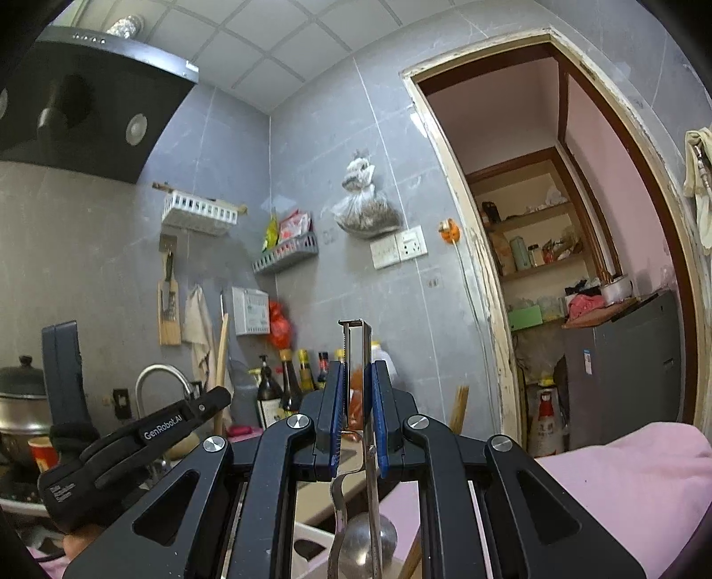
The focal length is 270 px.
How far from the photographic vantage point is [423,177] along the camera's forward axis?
0.762m

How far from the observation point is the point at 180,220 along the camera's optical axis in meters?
0.720

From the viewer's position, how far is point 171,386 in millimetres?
636

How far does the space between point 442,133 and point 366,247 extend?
0.472m

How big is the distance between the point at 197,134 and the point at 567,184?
2251mm

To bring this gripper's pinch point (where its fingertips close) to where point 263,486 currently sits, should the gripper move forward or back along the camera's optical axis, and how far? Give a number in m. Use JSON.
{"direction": "back", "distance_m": 0.076}

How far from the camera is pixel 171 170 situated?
0.750 metres

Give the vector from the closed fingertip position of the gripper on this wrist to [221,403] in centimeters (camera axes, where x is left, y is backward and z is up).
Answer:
(10.9, -6.4, -5.0)

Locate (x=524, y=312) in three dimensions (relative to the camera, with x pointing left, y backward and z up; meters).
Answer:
(-1.100, -1.513, -0.099)

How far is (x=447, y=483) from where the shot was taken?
53mm

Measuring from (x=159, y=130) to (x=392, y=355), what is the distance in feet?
3.001

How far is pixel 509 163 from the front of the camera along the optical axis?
164.3cm

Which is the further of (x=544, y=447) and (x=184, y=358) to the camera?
(x=544, y=447)

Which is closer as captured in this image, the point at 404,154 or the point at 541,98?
the point at 404,154

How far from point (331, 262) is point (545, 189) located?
1821 millimetres

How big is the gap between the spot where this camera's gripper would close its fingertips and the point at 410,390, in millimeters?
671

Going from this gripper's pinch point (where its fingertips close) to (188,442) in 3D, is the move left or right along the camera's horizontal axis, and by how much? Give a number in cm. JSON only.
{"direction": "left", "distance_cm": 44.0}

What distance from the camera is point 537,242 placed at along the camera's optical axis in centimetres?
163.7

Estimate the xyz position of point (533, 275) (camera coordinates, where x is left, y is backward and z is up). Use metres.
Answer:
(-1.280, -1.641, 0.159)

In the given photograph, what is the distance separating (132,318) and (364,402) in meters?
0.782

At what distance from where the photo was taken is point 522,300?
5.504 feet

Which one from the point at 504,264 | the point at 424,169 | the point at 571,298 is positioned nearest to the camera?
the point at 424,169

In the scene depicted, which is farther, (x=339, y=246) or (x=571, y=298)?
(x=571, y=298)

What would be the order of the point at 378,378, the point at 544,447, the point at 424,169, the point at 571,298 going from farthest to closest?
the point at 571,298
the point at 544,447
the point at 424,169
the point at 378,378

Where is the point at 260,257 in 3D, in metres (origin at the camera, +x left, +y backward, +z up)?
(0.348, -0.983, 0.149)

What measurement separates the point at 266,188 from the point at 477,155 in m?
1.620

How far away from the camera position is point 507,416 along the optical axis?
23.21 inches
